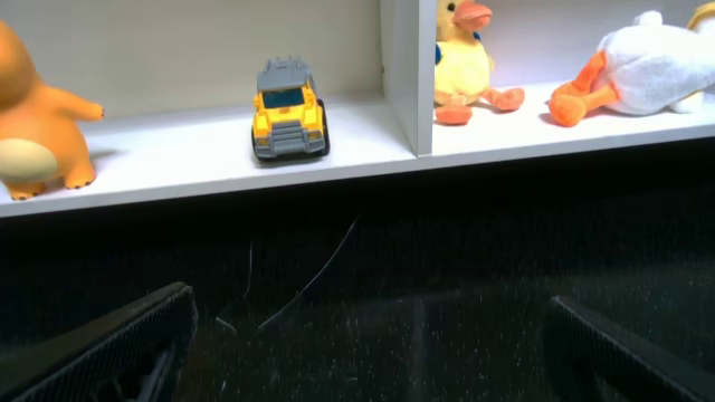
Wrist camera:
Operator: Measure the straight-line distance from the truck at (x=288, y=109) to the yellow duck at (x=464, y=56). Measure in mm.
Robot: 177 mm
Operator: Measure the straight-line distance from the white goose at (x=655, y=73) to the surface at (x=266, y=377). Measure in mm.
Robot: 384 mm
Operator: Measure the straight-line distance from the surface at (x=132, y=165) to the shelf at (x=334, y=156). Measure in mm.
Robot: 187 mm
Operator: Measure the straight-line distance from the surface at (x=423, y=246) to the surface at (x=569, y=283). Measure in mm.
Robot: 122 mm
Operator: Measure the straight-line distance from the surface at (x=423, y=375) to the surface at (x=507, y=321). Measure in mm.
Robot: 78 mm
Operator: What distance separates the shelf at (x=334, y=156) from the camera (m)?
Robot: 0.310 m
